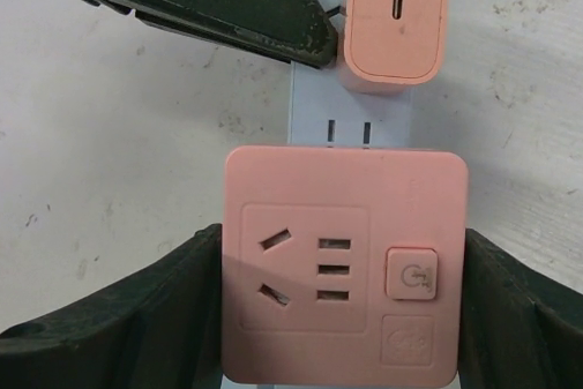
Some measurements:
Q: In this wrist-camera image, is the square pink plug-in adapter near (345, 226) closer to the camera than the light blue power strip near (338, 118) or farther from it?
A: closer
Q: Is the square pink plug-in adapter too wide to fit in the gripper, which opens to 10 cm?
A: no
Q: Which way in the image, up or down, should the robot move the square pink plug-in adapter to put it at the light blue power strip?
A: up
